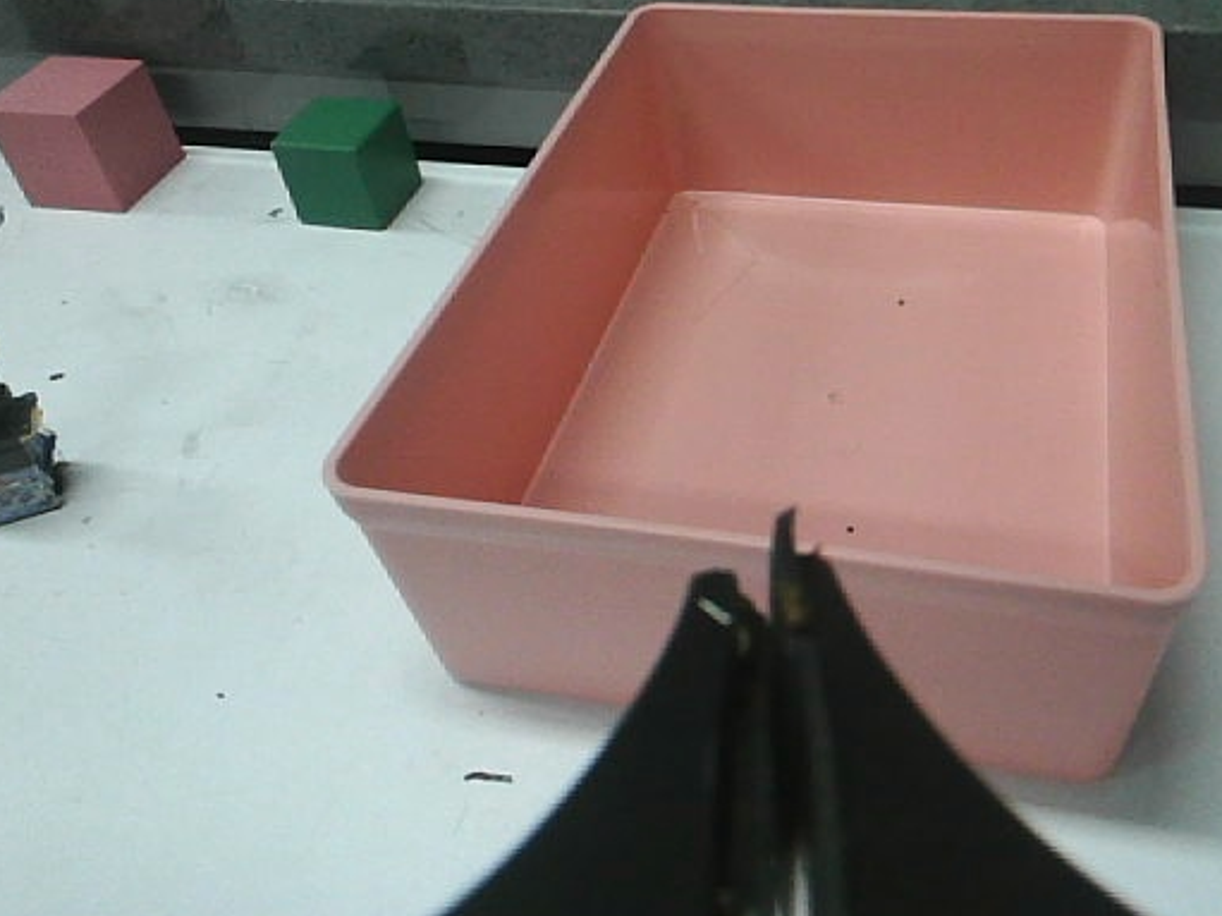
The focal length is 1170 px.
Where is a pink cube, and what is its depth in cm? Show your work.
Pixel: (89, 142)
Edges: (44, 60), (129, 207)
Size in pixels = sqrt((129 - 44)**2 + (207 - 60)**2) = 170 px
True size ~ 9.3 cm
Distance = focal length * true size / size in pixels = 1170 * 9.3 / 170 = 64.0 cm
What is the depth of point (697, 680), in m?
0.090
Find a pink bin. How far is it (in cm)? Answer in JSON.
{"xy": [838, 266], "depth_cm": 55.9}
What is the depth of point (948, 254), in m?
0.560
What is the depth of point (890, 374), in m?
0.498
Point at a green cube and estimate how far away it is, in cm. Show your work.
Pixel: (345, 154)
Edges: (278, 163), (414, 163)
Size in pixels = 414 - 278 = 136 px
True size ~ 6.7 cm
Distance = focal length * true size / size in pixels = 1170 * 6.7 / 136 = 57.6 cm
